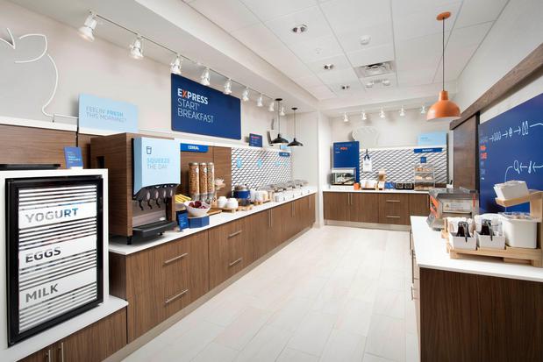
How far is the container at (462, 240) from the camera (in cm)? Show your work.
Endpoints: (448, 240), (476, 244)
Actual size ≈ 20.0 cm
Size in pixels = √((476 − 448)² + (244 − 240)²) = 28 px
Focal length ≈ 240 px
Depth = focal length × actual size ÷ size in pixels = 240 × 20.0 ÷ 28 = 171.4 cm
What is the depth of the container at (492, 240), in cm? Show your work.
Endpoints: (477, 240), (505, 241)
Actual size ≈ 19.8 cm
Size in pixels = √((505 − 477)² + (241 − 240)²) = 28 px
Depth = focal length × actual size ÷ size in pixels = 240 × 19.8 ÷ 28 = 169.7 cm
